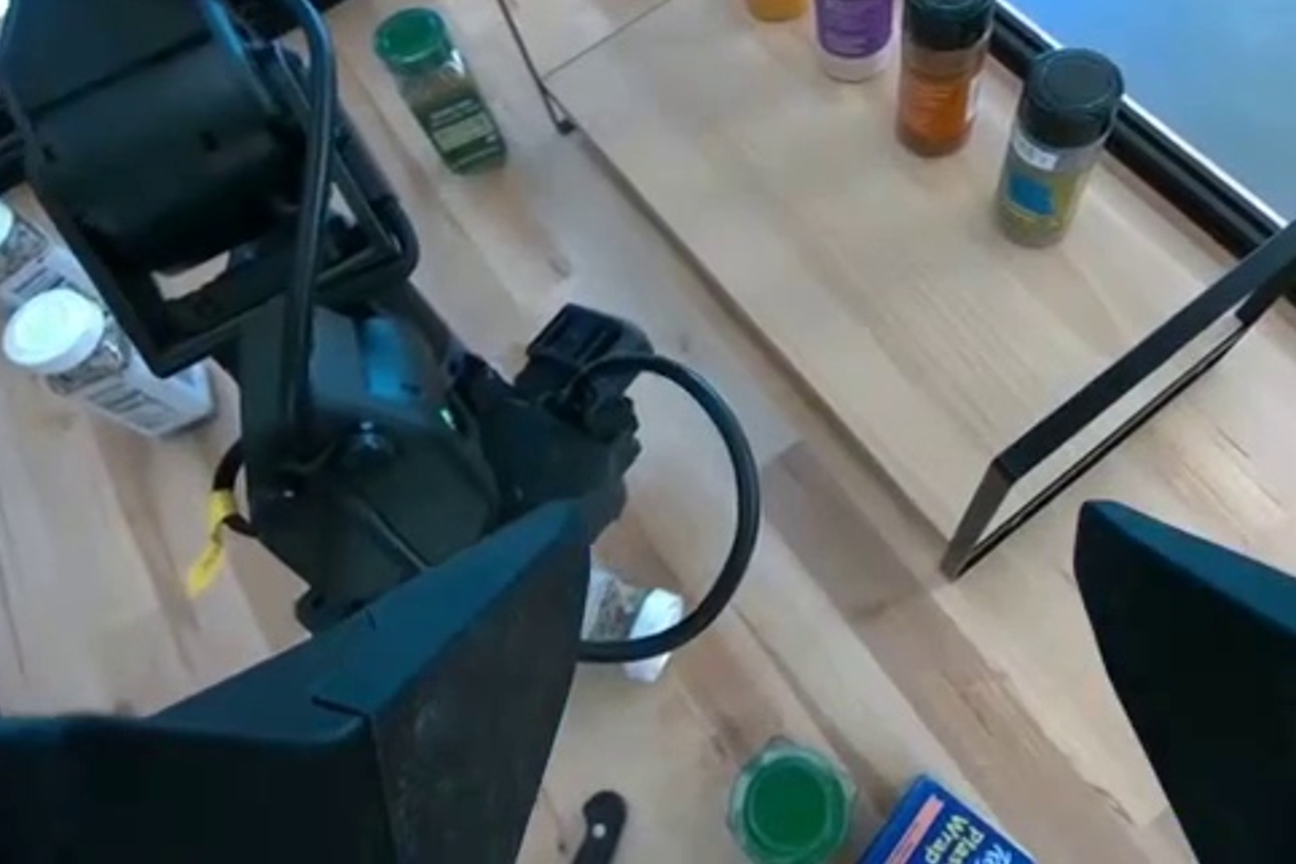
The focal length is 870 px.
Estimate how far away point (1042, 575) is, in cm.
45.2
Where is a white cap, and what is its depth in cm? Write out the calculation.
Position in the image: (52, 334)
Edges: (30, 370), (76, 294)
Apparent span = sqrt((76 - 30)^2 + (370 - 294)^2) = 89 px
Real span: about 4.5 cm
Depth = focal length * real span / apparent span = 870 * 4.5 / 89 = 44.0 cm
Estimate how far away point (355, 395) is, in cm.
23.4
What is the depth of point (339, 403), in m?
0.228
